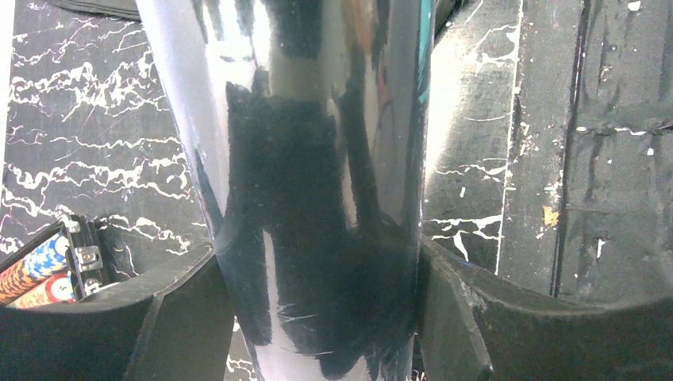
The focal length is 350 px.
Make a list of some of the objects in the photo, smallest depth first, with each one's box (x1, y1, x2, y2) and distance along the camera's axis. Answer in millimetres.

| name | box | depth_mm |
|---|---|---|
| black plastic object | [138, 0, 434, 381] | 69 |
| black plastic object | [497, 0, 673, 304] | 218 |

